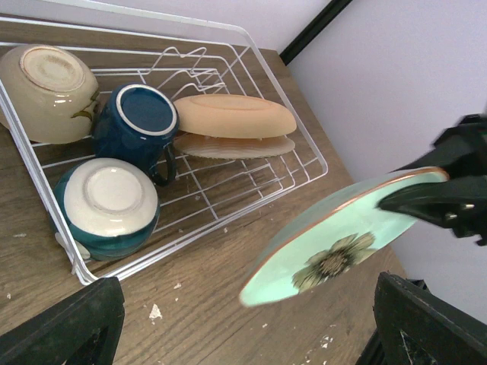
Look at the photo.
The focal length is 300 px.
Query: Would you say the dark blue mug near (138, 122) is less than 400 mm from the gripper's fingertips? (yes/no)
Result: Yes
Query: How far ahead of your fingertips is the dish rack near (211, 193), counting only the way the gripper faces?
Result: 36 cm
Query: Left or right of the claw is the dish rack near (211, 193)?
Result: Left
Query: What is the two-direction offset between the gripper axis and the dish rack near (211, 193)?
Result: 6 cm left / 14 cm down
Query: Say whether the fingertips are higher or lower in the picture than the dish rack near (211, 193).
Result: Lower
